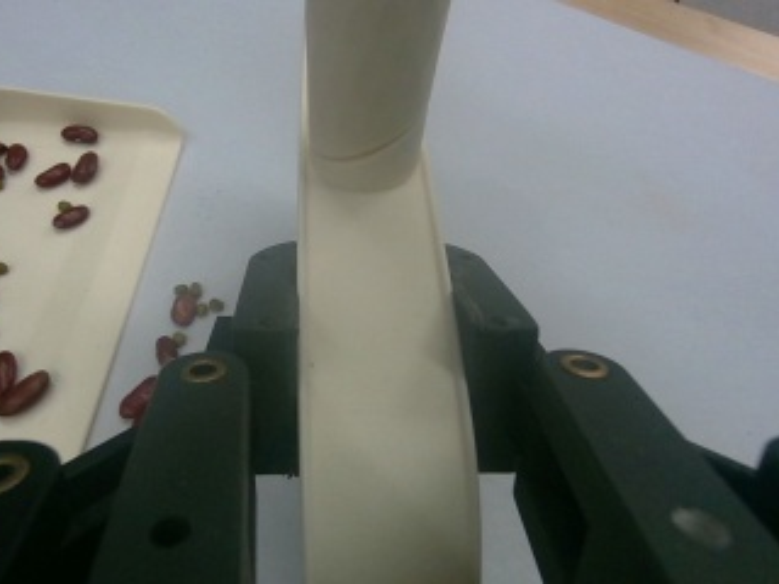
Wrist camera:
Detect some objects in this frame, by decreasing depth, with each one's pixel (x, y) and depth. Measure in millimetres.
red kidney bean: [76, 132]; 236 mm
red kidney bean: [15, 159]; 226 mm
red kidney bean: [83, 169]; 223 mm
red kidney bean: [57, 173]; 222 mm
red kidney bean: [71, 217]; 210 mm

